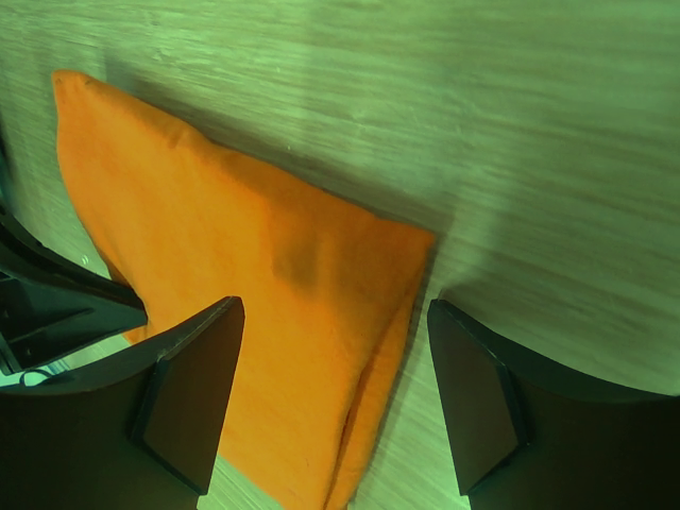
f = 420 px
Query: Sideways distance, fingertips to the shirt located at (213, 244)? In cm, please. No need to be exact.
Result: left: 6
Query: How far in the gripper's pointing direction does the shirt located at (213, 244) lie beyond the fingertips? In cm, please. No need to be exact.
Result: 4
